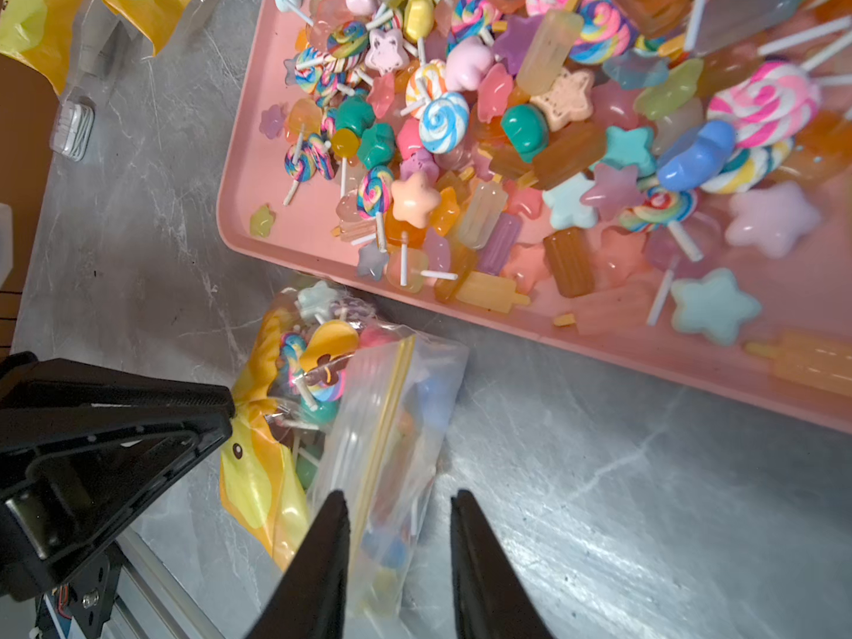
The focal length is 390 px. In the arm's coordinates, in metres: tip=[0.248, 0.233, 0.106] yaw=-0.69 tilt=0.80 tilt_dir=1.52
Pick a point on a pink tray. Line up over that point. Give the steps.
Pink tray: at (850, 301)
Going straight down, the gripper lands at: (513, 440)
Error right in the image ≈ 0.109 m
Error up in the image ≈ 0.052 m
Image right, in the arm's axes = (cos(yaw), sin(yaw)) = (cos(-0.69), sin(-0.69)) = (0.771, -0.637)
Image up, in the arm's axes = (-sin(yaw), cos(yaw)) = (0.637, 0.771)
Move = error right × image right + error up × image up = 0.109 × (0.771, -0.637) + 0.052 × (0.637, 0.771) = (0.117, -0.029) m
Target = tip + move = (0.248, 0.233) + (0.117, -0.029) = (0.365, 0.204) m
Distance to move = √(0.117² + (-0.029)²) = 0.121 m
Lined up already (within 0.02 m)? 0.121 ≥ 0.02, so no
